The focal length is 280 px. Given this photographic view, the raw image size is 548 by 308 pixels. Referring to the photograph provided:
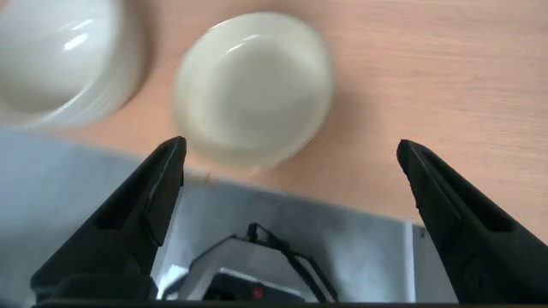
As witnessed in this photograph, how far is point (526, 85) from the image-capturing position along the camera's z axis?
0.685ft

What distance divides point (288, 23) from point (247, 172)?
0.149 m

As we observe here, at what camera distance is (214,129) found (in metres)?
0.253

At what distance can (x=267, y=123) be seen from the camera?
0.244 m

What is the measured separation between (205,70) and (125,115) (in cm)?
9.3

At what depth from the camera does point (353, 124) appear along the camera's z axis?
22.8 cm

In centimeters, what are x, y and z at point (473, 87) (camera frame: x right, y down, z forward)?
(15.6, -5.1, 21.6)

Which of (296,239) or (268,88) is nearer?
(268,88)

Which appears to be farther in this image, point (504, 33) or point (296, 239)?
point (296, 239)

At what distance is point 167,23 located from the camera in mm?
306

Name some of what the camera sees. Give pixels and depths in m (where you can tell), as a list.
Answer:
- deep white bowl (59, 56)
- shallow white dish (253, 85): 0.258 m

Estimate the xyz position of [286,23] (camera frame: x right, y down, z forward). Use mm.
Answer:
(12, -125, 268)

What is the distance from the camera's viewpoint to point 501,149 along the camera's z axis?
19.9 cm

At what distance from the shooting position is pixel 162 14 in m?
0.312

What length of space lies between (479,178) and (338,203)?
0.100 meters

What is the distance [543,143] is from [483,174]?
0.153ft

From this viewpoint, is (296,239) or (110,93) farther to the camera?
(296,239)

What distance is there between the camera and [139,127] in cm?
27.2
